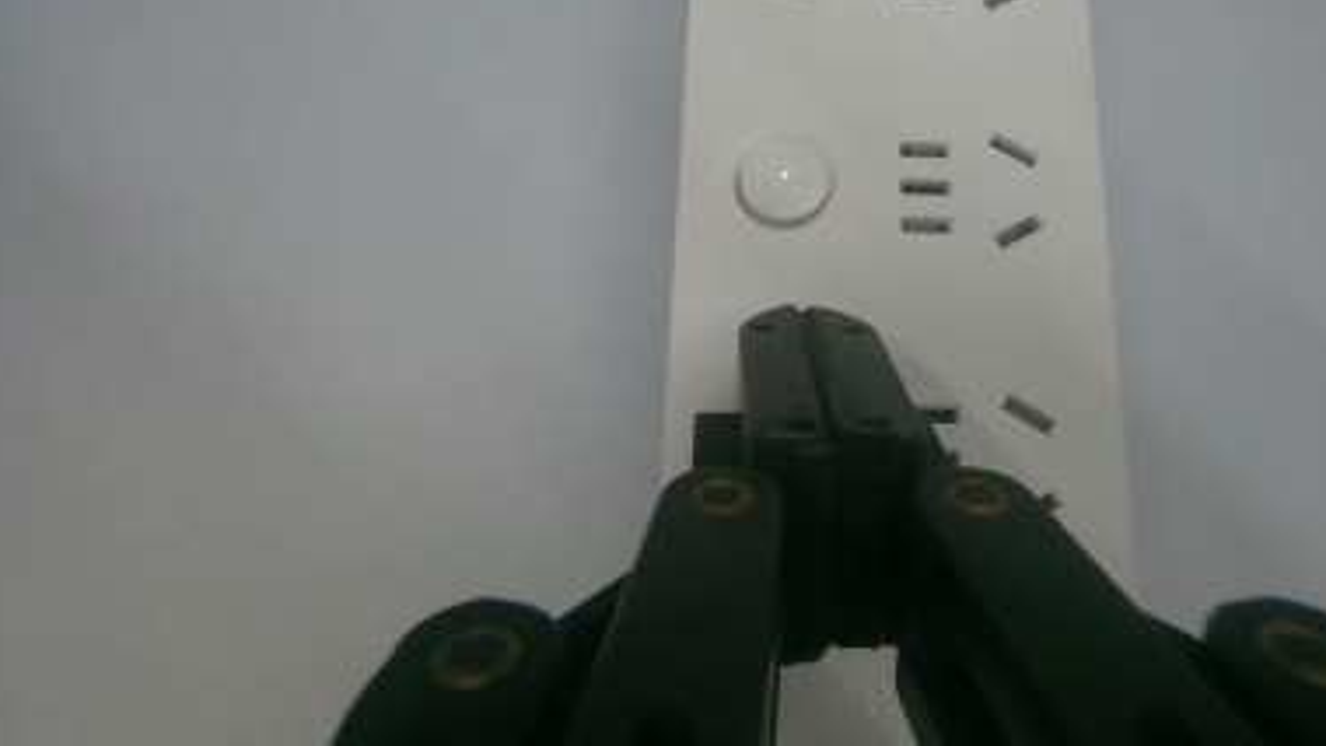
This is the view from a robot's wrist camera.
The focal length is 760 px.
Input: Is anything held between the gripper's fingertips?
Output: No, nothing visible
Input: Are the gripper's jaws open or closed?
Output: Closed
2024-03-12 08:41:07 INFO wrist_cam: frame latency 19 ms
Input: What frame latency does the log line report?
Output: The log line reports a frame latency of 19 ms.
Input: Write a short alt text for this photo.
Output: Dark robot gripper above a white power strip
